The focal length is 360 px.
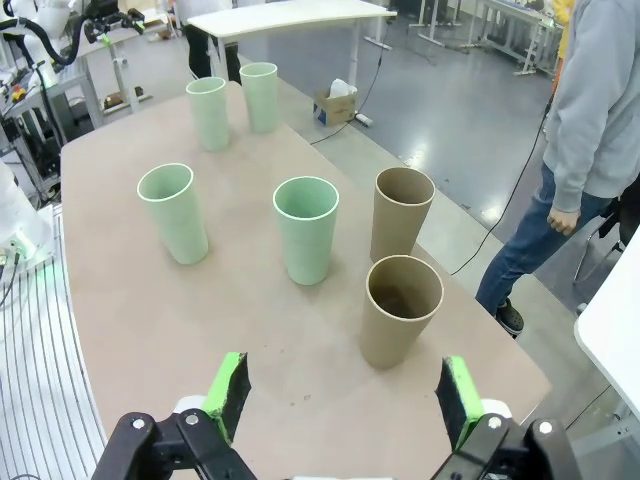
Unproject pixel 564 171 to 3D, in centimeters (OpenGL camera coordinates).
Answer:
(56.4, 17.5, -67.1)

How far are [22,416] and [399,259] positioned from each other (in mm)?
868

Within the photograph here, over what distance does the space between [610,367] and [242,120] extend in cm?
99.4

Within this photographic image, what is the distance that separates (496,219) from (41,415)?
2045 mm

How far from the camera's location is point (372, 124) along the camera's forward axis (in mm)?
2491

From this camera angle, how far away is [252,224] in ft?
2.207

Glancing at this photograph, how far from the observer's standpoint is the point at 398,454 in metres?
0.386

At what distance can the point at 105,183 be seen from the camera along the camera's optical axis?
86.1 centimetres

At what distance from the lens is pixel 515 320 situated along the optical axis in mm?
1308

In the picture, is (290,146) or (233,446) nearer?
(233,446)

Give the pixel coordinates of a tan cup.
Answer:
[400,310]

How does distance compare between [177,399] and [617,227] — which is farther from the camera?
[617,227]

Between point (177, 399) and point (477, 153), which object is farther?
point (477, 153)

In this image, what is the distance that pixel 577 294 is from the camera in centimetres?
140.6

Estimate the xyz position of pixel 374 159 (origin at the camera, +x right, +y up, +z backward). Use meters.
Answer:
(0.382, 0.560, -2.198)

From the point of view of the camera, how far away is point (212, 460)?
7.4 cm

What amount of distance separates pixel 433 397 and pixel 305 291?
24.8cm

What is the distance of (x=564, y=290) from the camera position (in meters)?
1.433
